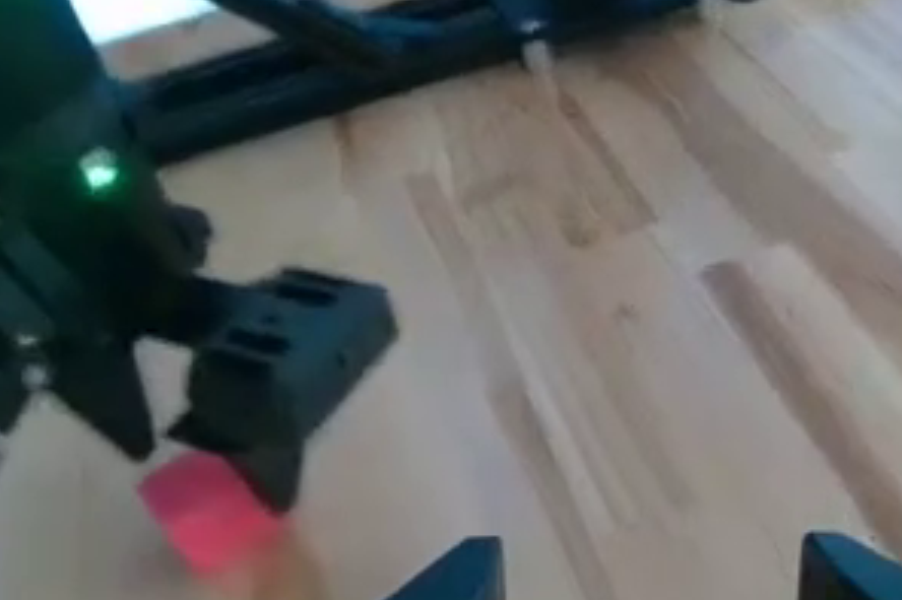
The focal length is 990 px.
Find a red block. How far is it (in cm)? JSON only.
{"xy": [214, 522], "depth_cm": 35.5}
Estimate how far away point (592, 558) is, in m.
0.345
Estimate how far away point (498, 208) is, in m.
0.490
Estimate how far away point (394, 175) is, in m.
0.522
